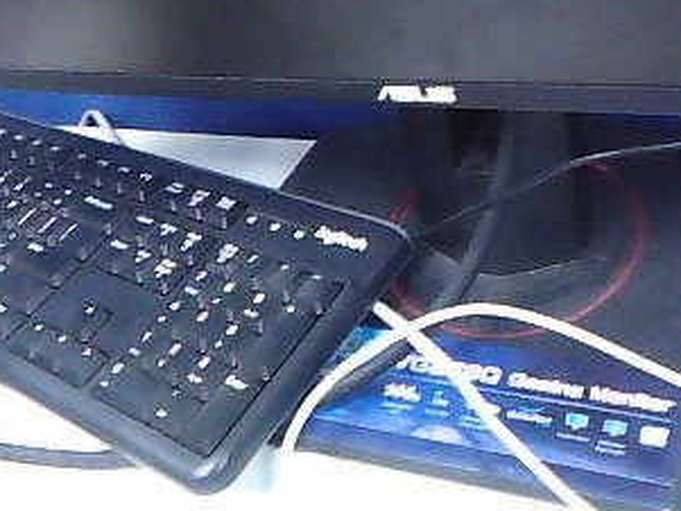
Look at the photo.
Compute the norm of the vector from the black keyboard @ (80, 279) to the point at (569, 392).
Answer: 9.7 inches
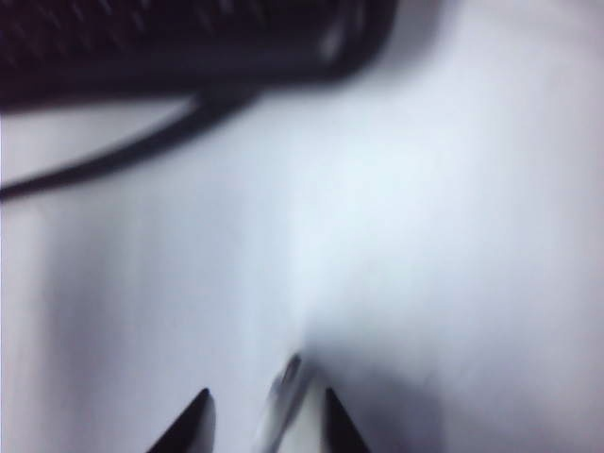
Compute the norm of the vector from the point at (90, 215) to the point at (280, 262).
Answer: 4.3 inches
